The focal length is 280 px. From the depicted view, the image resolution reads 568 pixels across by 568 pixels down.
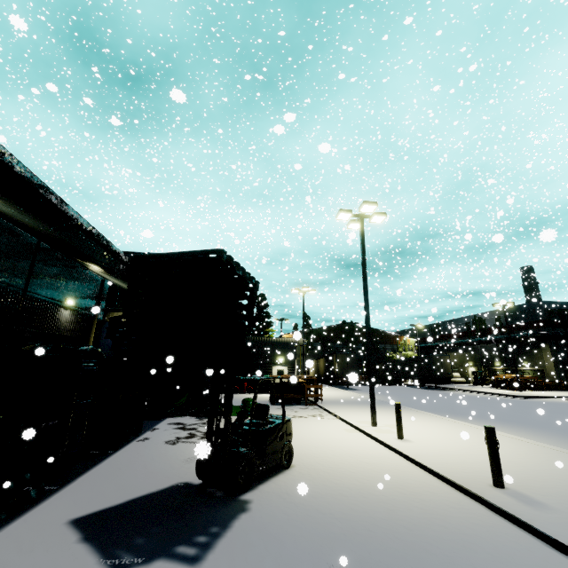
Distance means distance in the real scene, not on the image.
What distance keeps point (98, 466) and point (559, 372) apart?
1847 inches

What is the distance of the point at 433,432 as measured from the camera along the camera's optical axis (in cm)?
1094

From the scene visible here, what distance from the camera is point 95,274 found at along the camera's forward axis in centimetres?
1809

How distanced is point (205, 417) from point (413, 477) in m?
10.2

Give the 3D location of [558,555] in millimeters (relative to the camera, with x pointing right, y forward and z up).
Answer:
(3929, 4062, -3878)

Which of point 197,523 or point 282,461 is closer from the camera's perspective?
point 197,523

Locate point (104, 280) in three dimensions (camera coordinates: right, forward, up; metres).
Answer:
(-11.94, 18.88, 0.21)

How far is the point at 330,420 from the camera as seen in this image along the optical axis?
545 inches

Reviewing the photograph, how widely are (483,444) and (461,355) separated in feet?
156

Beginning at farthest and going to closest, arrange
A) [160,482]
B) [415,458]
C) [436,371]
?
[436,371] > [415,458] > [160,482]

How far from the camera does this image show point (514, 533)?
457cm

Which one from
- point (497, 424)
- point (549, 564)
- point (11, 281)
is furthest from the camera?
point (497, 424)

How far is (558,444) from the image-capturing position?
10.6m

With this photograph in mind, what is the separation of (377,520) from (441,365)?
35450 mm

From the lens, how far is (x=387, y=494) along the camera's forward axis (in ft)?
19.3

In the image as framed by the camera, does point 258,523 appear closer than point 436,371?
Yes

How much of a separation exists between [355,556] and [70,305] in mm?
17627

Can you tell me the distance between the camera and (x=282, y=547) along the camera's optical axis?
4.11m

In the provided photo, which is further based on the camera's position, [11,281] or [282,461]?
[11,281]

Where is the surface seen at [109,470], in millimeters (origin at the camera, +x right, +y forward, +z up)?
(-4248, 6918, -4551)

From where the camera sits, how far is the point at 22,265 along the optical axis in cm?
1233

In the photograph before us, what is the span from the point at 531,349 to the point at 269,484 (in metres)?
45.4

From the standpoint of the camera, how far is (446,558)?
12.9 feet
